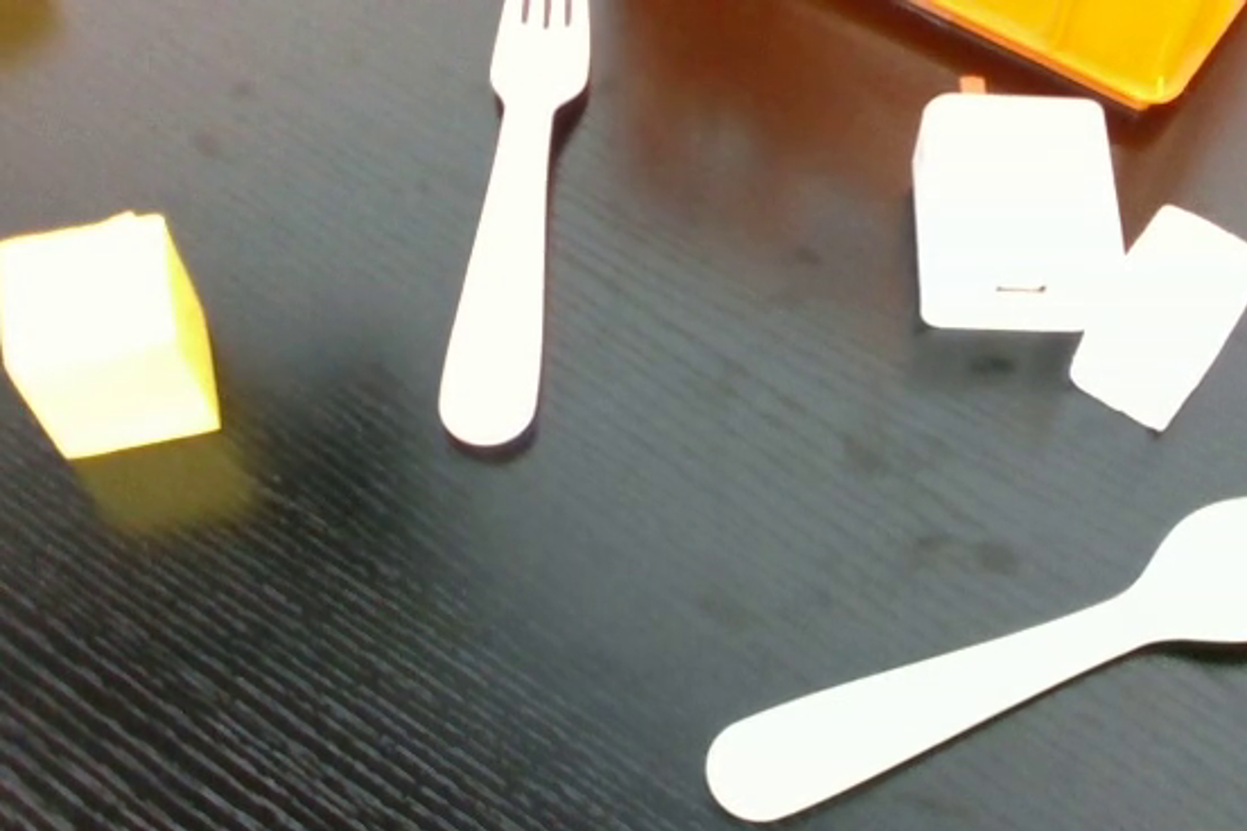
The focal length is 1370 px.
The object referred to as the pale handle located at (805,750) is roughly 10.5 centimetres long.
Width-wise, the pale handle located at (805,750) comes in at 1.9 centimetres.
